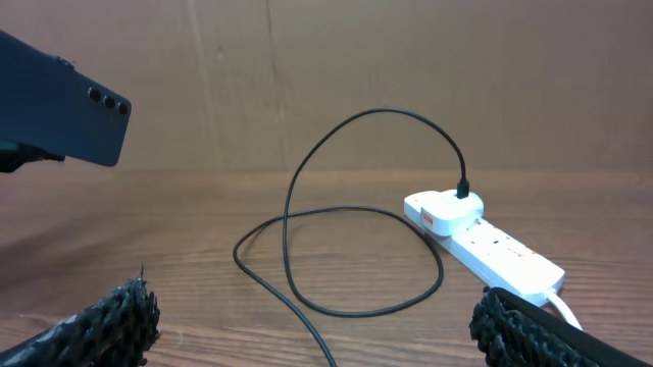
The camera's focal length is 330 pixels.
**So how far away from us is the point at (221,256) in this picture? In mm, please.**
About 423 millimeters.

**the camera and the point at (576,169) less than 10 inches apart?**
No.

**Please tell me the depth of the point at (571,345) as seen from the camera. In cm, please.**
About 6.4 centimeters.

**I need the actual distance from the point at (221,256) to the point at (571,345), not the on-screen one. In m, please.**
About 0.406 meters.

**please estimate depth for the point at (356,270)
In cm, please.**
About 38.0 centimeters.

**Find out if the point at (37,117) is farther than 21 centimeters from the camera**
Yes.

